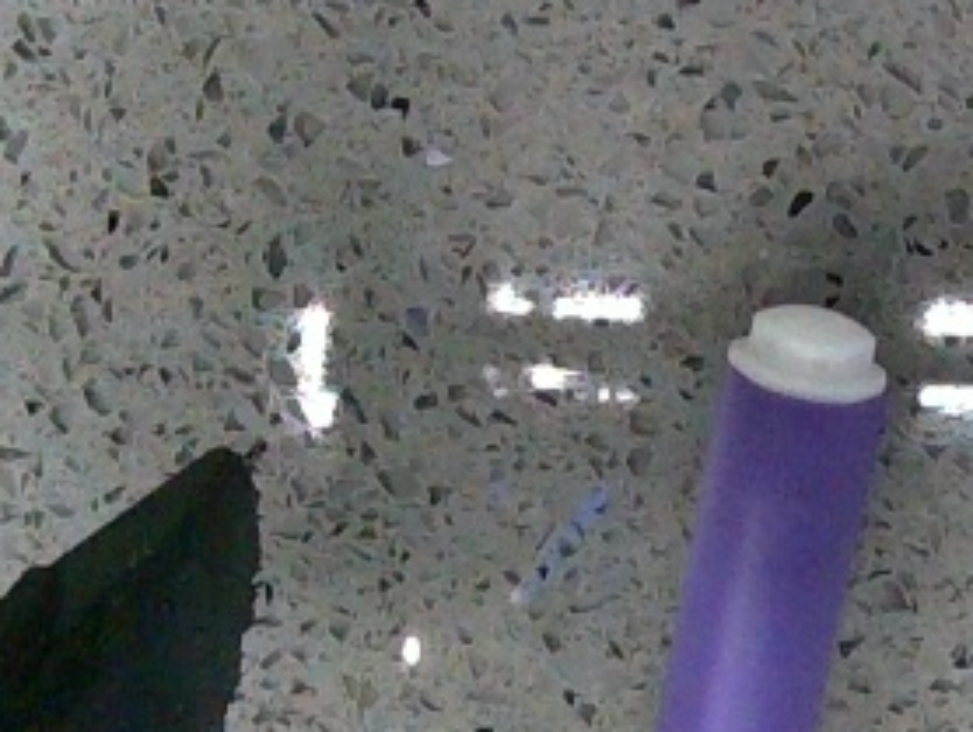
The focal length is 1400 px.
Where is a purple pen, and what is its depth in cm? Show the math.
Location: (754, 677)
Endpoints: (670, 656), (825, 686)
Apparent size = sqrt((825 - 670)^2 + (686 - 656)^2) = 158 px
Real size ≈ 1.5 cm
Distance from the camera = focal length * real size / apparent size = 1400 * 1.5 / 158 = 13.3 cm
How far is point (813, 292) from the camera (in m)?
0.132
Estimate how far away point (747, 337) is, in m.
0.129
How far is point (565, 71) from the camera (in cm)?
13.0
